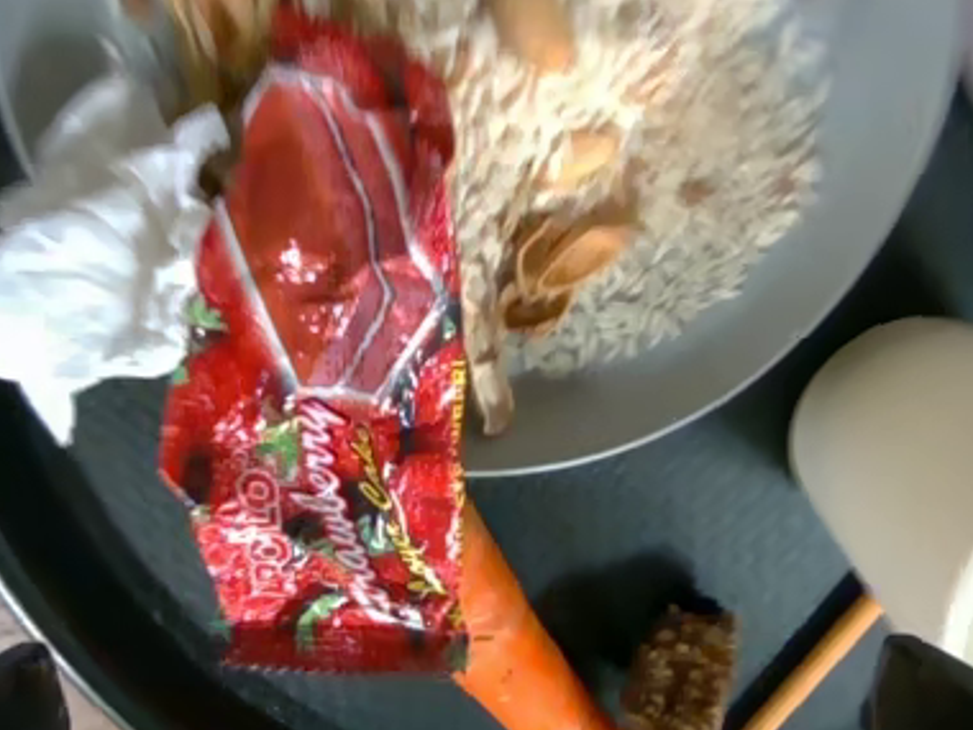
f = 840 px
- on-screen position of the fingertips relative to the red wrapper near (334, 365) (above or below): below
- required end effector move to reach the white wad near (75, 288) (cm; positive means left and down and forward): (+6.5, -2.7, +6.0)
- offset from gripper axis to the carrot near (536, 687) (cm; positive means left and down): (-1.6, +8.4)
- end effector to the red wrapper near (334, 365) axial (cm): 6.0
